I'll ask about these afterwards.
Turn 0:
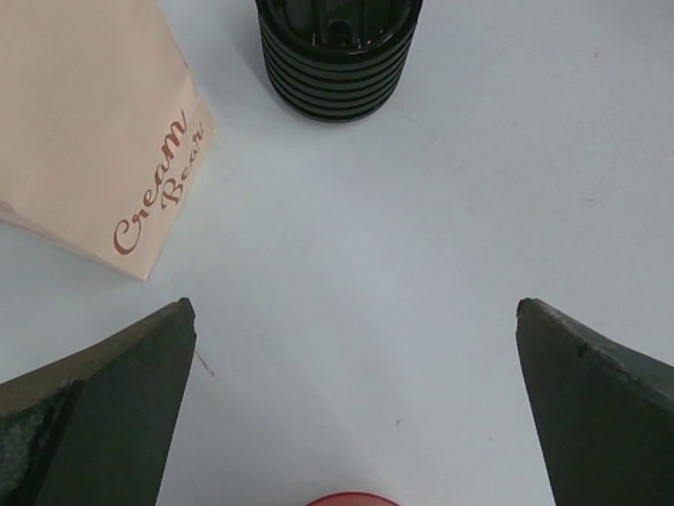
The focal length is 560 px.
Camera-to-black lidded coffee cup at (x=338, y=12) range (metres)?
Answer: 0.304 metres
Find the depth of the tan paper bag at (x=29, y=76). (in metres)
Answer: 0.191 metres
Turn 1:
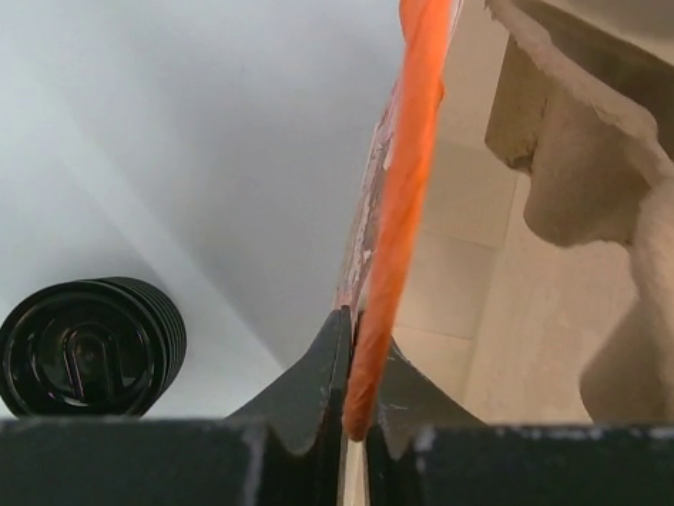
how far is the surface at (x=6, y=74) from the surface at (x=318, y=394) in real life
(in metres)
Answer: 0.412 metres
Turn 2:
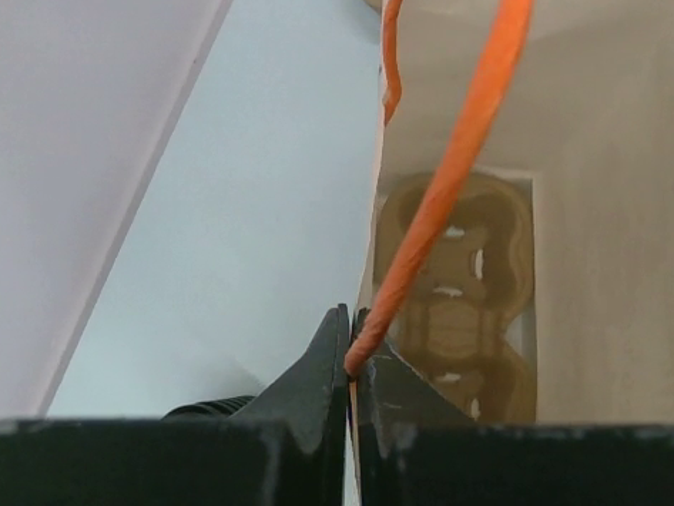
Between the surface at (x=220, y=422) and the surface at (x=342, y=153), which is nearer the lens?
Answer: The surface at (x=220, y=422)
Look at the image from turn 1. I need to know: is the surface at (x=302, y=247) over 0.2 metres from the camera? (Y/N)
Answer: Y
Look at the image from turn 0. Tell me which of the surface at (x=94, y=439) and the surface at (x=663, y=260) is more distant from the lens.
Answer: The surface at (x=663, y=260)
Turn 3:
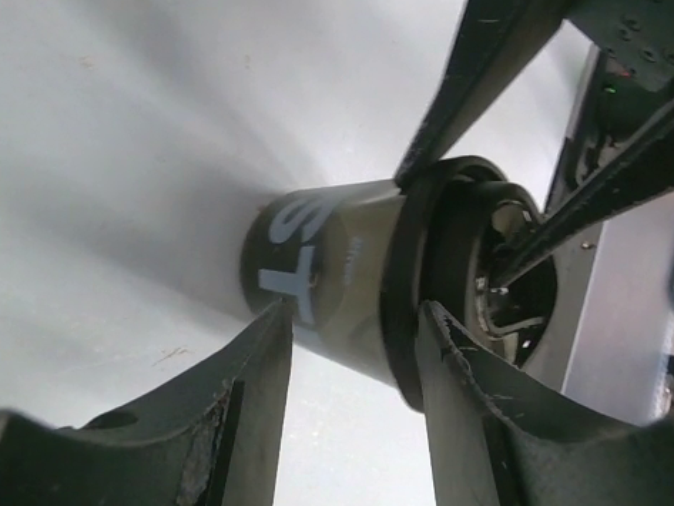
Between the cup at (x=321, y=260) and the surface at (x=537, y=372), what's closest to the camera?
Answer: The cup at (x=321, y=260)
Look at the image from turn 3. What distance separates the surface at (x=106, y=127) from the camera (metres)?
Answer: 0.195 metres
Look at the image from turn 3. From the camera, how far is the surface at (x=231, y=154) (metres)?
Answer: 0.234 metres
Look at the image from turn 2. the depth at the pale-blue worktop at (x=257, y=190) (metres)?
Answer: 0.550 metres
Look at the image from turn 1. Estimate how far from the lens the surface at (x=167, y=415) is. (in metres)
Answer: 0.398 metres
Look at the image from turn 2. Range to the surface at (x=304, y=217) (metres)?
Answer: 0.519 metres
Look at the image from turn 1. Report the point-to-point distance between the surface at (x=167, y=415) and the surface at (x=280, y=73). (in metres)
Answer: 0.257 metres
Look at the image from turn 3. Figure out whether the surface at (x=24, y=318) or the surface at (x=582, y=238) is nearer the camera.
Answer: The surface at (x=24, y=318)
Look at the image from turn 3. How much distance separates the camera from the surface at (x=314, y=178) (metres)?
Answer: 0.267 metres
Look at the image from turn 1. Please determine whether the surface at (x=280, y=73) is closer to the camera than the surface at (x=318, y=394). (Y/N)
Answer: N
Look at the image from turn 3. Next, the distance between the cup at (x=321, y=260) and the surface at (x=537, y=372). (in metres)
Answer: 0.324 metres
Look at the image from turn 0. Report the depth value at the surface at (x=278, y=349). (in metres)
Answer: 0.337 metres
